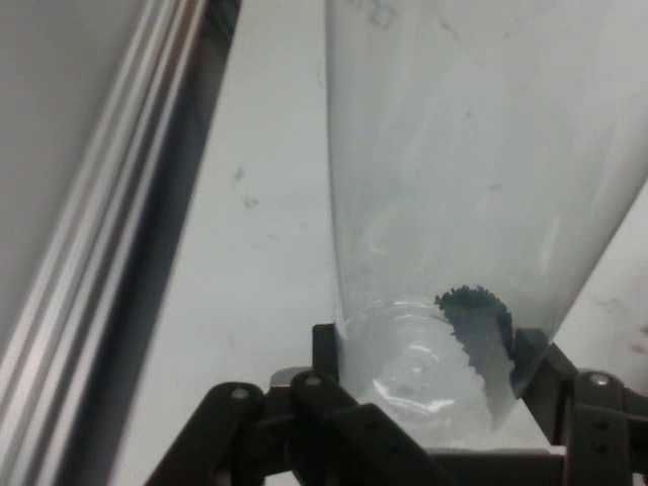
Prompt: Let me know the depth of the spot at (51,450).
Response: Roughly 470 mm

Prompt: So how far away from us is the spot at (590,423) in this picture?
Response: Roughly 112 mm

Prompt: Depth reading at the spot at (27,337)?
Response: Roughly 533 mm

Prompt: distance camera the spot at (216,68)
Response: Roughly 925 mm

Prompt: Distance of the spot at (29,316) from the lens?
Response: Roughly 549 mm

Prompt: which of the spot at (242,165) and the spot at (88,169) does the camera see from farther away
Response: The spot at (88,169)

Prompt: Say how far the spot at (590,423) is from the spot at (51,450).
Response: Roughly 457 mm

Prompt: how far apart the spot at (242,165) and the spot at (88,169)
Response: Roughly 229 mm

